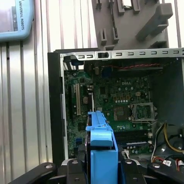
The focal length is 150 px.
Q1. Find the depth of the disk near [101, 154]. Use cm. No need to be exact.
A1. It's roughly 12 centimetres from the lens.

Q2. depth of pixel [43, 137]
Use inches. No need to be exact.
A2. That's 17 inches.

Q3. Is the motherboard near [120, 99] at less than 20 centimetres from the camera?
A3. no

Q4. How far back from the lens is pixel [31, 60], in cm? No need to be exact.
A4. It's about 44 centimetres away.

